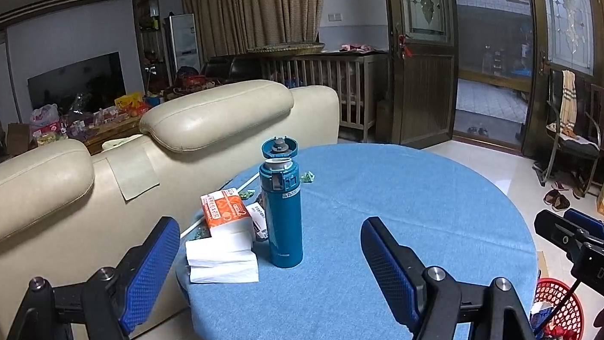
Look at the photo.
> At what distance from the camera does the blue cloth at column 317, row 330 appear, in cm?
about 33.0 centimetres
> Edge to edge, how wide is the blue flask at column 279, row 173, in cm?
about 5.7 centimetres
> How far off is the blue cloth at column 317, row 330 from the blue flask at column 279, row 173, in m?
about 0.252 metres
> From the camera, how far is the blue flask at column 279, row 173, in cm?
about 38.0 centimetres
